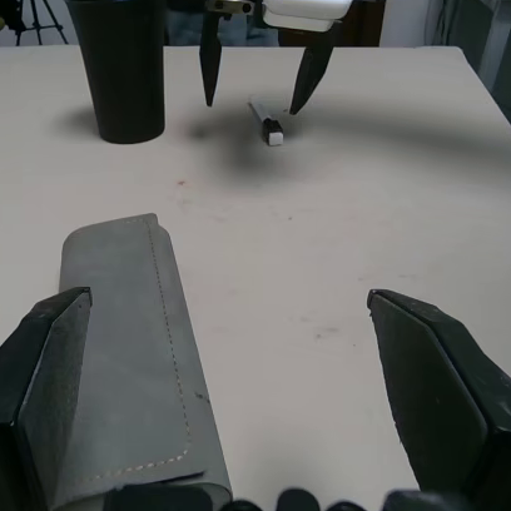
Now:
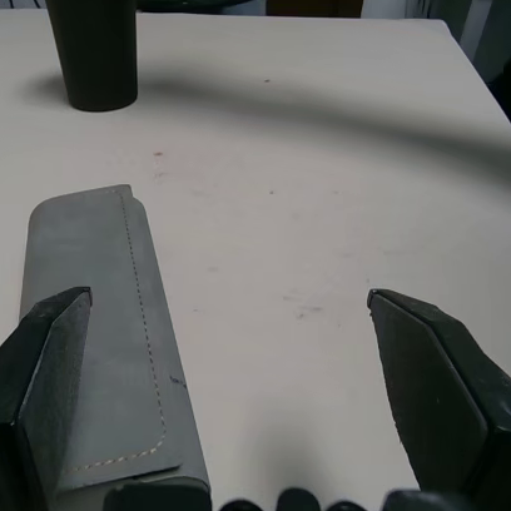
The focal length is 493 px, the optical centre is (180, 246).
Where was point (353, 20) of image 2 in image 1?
[372, 49]
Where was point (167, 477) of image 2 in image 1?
[191, 483]
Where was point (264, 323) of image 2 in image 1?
[283, 343]
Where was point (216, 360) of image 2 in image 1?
[237, 377]
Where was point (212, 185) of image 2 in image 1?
[233, 213]
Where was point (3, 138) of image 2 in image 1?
[36, 169]
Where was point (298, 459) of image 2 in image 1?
[315, 471]
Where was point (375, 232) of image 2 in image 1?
[390, 256]
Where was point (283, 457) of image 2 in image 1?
[301, 469]
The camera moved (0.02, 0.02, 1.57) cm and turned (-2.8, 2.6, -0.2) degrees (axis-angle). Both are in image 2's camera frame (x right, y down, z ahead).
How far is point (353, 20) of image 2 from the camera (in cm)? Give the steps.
Match in image 1: (372, 49)
Lens distortion: small
Without the rotation = (372, 49) rotated by (2.8, -2.6, 0.2) degrees = (351, 25)
Parallax in y = 25 − 20 = 5 px, too small to triangulate
Depth ≈ 60.5 cm
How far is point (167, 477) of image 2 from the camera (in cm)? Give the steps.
Match in image 1: (191, 483)
Lens distortion: small
Without the rotation = (191, 483) rotated by (2.8, -2.6, 0.2) degrees = (168, 454)
Parallax in y = 454 − 477 = -23 px
Pixels from centre = 454 − 246 = 208 px
Depth = (focal length × move down − pixels from centre × move ahead) ÷ parallax = (493 × 0.02 − 208 × 1.57) ÷ (-23) = (9.86 − 326.56) ÷ (-23) = -316.7 ÷ (-23) = 13.8 cm
